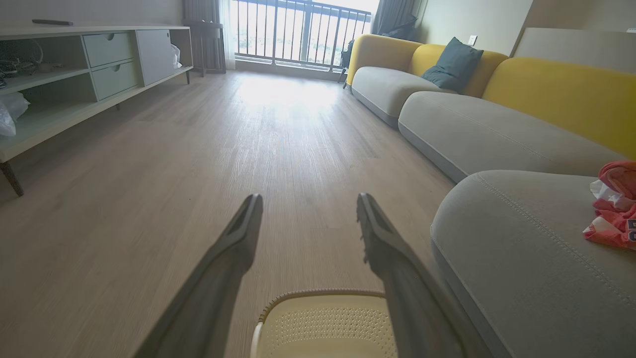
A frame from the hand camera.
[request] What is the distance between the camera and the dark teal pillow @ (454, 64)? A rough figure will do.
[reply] The dark teal pillow @ (454, 64) sits about 1.66 metres away.
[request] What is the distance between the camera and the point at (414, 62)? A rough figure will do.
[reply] The point at (414, 62) sits about 2.31 metres away.
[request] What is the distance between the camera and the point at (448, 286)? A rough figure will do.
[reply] The point at (448, 286) sits about 0.67 metres away.
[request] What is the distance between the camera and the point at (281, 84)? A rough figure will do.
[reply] The point at (281, 84) sits about 2.60 metres away.
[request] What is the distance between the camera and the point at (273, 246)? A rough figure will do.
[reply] The point at (273, 246) sits about 0.73 metres away.
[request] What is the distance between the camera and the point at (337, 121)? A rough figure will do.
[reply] The point at (337, 121) sits about 1.79 metres away.
